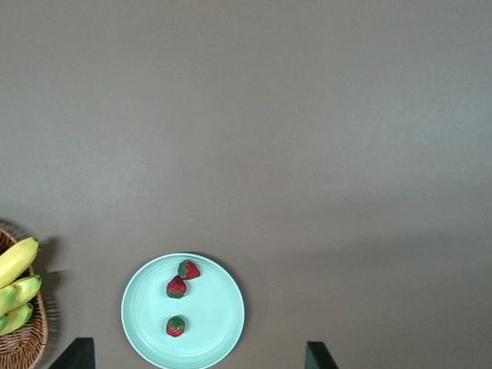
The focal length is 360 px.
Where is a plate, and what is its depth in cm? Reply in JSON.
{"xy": [211, 307], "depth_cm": 59.3}
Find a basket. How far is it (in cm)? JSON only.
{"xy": [3, 360], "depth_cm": 60.2}
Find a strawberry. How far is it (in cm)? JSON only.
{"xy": [188, 270], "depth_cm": 56.6}
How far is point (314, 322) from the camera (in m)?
0.601
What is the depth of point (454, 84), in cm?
55.9
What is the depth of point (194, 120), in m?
0.565
